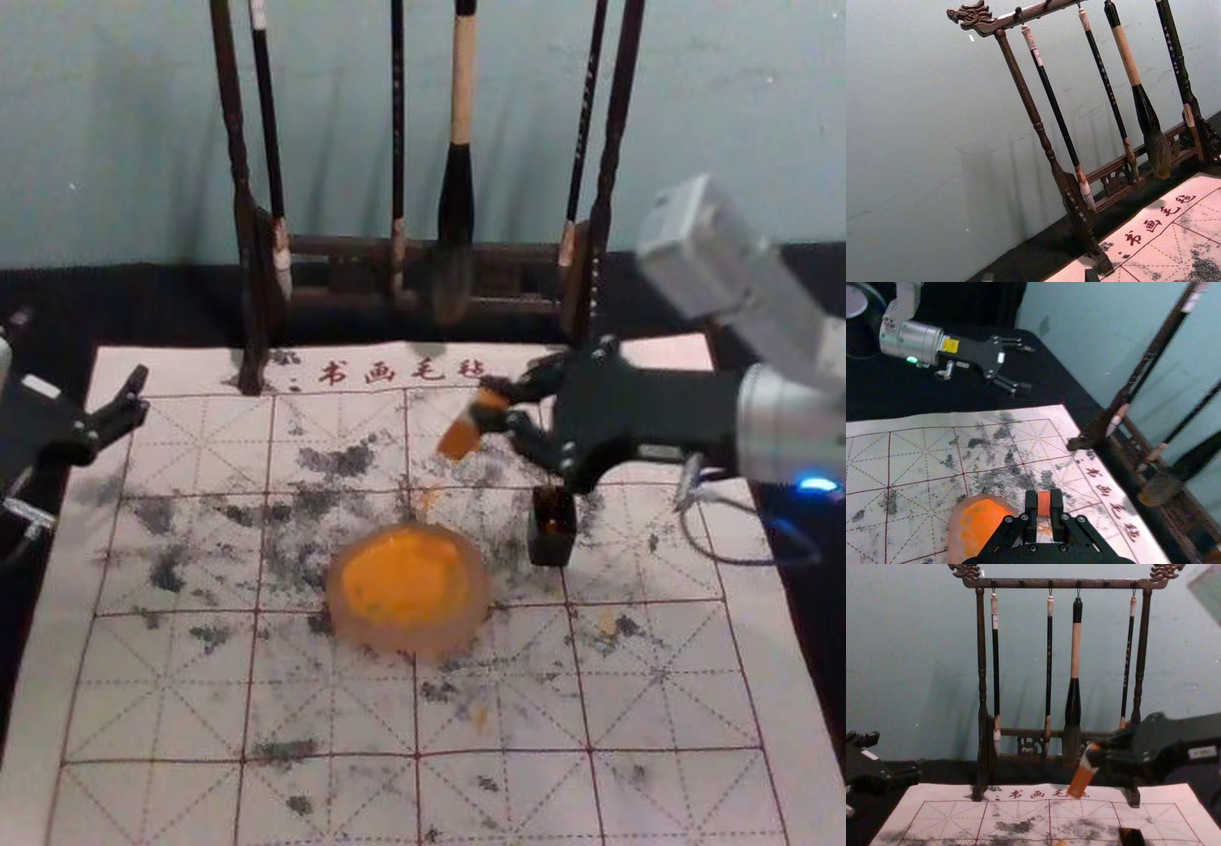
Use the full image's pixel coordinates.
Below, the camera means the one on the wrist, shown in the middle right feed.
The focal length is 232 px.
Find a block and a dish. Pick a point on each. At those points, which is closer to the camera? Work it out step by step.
Block: pixel (1045, 504), depth ~ 15.3 cm
Dish: pixel (956, 534), depth ~ 27.4 cm
Comparison: 15.3 < 27.4
Closer: block
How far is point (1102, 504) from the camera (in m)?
0.361
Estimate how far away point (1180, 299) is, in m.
0.263
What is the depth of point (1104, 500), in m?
0.369
